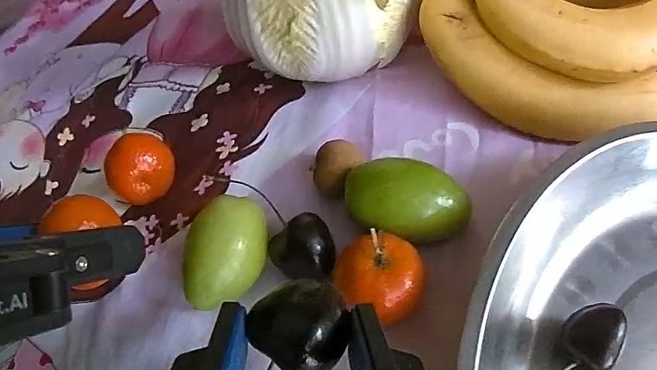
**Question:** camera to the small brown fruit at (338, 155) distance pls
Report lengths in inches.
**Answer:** Estimated at 8.3 inches.

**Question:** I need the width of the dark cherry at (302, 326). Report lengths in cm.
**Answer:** I'd put it at 2.6 centimeters.

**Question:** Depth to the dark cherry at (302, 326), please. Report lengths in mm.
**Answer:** Looks like 114 millimeters.

